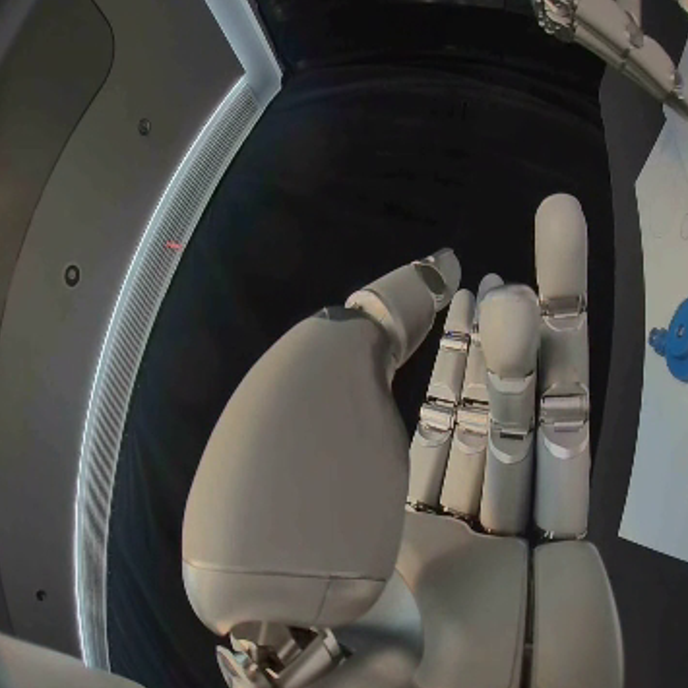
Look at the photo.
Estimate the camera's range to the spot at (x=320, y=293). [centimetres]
about 84.3 cm
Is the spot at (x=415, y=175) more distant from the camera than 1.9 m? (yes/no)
no
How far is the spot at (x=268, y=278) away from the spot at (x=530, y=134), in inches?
about 41.2 in
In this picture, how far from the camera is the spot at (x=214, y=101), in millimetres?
about 1580 mm
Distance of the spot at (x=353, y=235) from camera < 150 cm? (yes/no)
yes
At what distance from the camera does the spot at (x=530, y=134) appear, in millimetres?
about 640 mm
